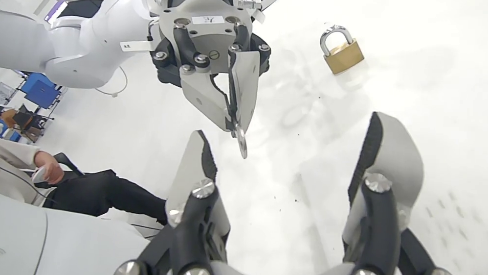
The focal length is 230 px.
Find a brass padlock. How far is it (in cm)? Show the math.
Position in the image: (346, 55)
Edges: (324, 56), (354, 39)
Span in pixels = sqrt((354 - 324)^2 + (56 - 39)^2) = 34 px
Real span: about 4.1 cm
Distance = focal length * real span / span in pixels = 230 * 4.1 / 34 = 27.7 cm
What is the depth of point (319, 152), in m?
0.271
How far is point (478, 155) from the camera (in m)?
0.183
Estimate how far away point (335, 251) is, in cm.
20.7
